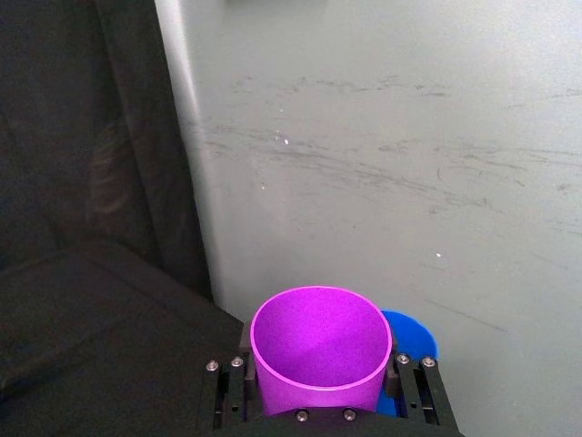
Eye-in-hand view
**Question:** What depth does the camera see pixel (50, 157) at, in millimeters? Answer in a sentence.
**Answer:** That's 682 millimetres.

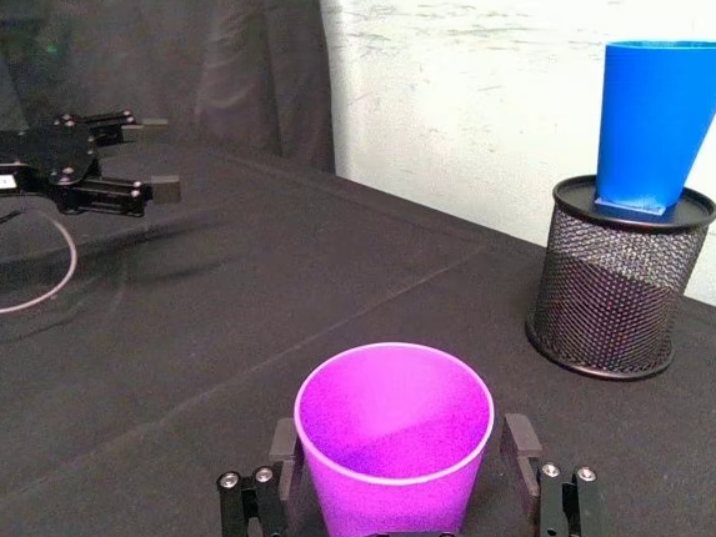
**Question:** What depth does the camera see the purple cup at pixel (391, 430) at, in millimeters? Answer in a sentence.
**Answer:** That's 170 millimetres.

